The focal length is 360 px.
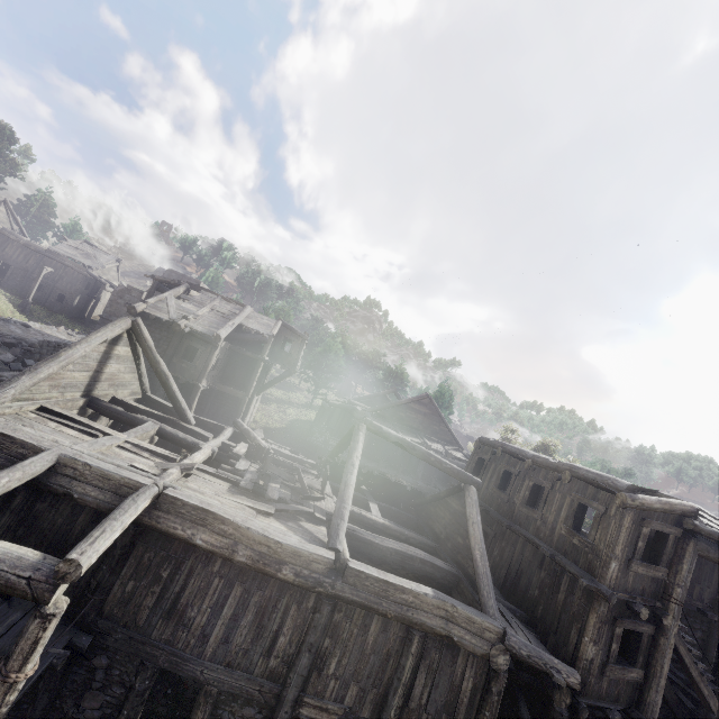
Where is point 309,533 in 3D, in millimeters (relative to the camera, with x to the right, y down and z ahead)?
(-1366, 4741, 9820)

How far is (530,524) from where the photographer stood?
13430 millimetres

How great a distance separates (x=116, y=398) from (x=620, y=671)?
61.0ft

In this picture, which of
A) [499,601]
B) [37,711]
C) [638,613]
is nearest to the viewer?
[37,711]

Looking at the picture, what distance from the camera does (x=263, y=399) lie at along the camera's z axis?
39.4m

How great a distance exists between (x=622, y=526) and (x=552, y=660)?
4059mm

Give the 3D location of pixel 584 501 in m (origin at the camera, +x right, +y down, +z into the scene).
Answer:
(7.23, 4.56, 11.55)

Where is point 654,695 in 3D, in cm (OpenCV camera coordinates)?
(807, 921, 984)

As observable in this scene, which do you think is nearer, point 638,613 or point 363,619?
point 363,619

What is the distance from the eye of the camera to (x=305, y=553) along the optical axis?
8.59 metres

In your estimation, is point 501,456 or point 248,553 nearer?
point 248,553

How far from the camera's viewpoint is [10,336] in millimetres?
22203

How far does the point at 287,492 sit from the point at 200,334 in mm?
13644

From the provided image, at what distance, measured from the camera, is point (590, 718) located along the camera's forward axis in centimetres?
1186

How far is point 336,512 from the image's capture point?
1008 centimetres

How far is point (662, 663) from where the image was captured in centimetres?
996

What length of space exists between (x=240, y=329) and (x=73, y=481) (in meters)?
19.1

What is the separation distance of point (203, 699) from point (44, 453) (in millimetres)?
6440

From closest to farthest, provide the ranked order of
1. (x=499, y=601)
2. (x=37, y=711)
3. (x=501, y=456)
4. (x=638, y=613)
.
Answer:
(x=37, y=711) → (x=638, y=613) → (x=499, y=601) → (x=501, y=456)

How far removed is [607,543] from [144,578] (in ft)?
40.1

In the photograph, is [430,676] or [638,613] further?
[638,613]

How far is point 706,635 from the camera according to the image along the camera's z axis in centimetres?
1289

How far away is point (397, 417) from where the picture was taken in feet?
92.2
